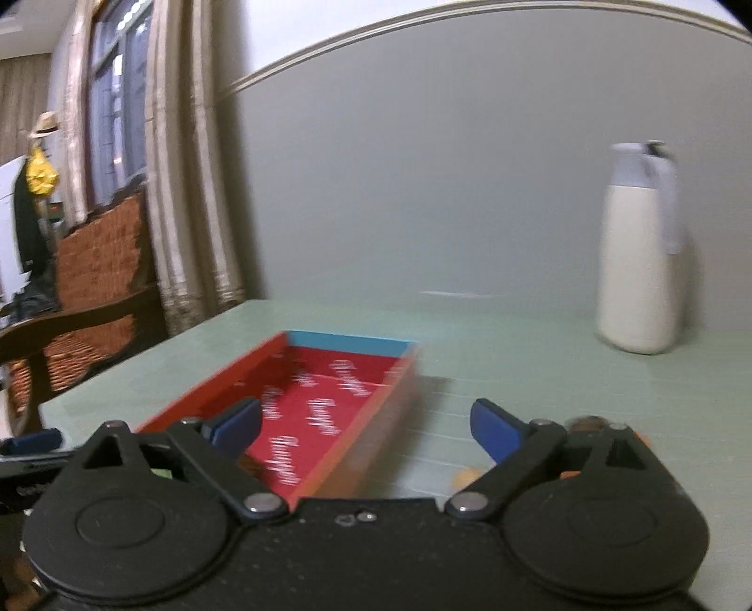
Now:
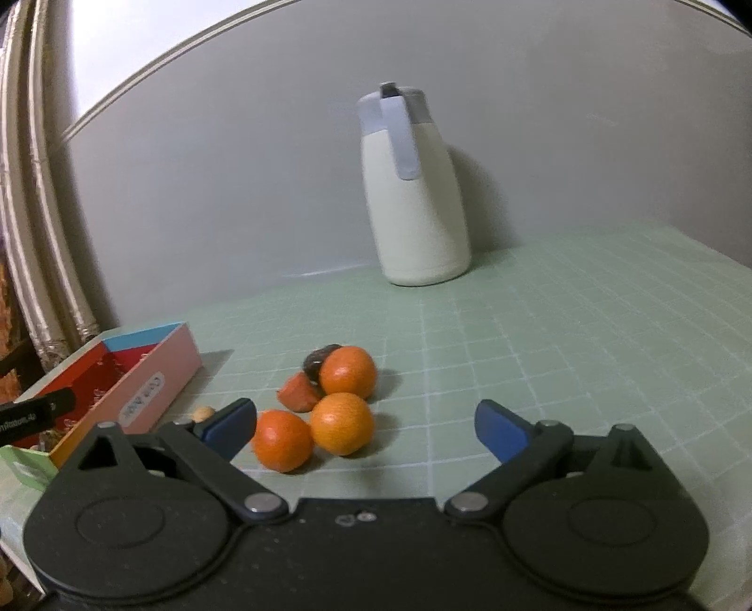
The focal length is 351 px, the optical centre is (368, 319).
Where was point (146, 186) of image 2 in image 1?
[337, 159]
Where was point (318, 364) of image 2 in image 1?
hidden
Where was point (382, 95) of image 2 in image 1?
[647, 151]
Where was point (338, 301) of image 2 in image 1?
[556, 349]
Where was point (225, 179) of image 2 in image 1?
[440, 178]
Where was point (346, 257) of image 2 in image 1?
[553, 295]
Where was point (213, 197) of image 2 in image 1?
[420, 193]
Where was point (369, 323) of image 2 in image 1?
[602, 388]
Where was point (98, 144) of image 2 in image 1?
[280, 102]
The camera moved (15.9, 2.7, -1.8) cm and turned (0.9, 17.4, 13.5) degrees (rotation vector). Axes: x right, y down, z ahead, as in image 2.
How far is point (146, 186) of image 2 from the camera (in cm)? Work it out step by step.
Match in image 1: (337, 159)
Lens distortion: too large to triangulate
Depth by eye ≈ 59.8 cm
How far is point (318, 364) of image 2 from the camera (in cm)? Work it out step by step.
Match in image 1: hidden, so can't triangulate
Depth by eye ≈ 28.2 cm
